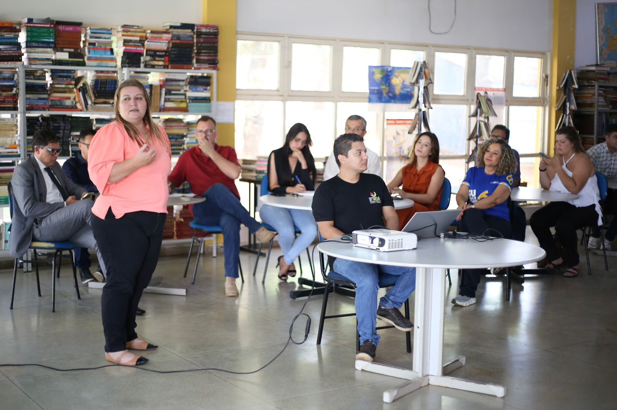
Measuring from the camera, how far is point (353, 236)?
3387 mm

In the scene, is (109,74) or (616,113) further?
(616,113)

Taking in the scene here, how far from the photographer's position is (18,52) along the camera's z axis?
5.91 m

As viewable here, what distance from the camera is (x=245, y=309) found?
4.84m

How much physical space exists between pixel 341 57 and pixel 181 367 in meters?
4.99

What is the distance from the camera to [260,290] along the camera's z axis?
5.43 meters

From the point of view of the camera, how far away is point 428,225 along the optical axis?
11.8 ft

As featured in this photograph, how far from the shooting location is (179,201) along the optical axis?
519 centimetres

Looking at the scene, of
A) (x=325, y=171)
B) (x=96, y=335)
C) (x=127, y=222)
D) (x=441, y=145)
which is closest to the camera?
(x=127, y=222)

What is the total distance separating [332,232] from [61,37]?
3.65 meters

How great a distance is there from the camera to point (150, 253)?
362cm

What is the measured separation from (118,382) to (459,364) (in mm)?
1760

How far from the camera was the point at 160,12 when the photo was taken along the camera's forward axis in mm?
6777

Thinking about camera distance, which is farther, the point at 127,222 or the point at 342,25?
the point at 342,25

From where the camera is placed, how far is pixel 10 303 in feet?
15.9

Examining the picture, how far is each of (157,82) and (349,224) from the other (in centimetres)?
351

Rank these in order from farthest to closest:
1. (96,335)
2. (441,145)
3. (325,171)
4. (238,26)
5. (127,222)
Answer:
(441,145) → (238,26) → (325,171) → (96,335) → (127,222)

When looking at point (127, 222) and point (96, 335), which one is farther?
point (96, 335)

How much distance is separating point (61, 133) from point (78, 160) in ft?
1.19

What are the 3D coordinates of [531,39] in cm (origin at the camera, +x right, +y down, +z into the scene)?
(294, -218, 906)

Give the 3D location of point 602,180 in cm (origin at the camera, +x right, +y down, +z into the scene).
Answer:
(270, -22, 630)

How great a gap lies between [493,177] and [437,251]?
2.39m

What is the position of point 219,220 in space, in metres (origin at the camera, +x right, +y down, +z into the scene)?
(-0.71, 0.13, 5.48)
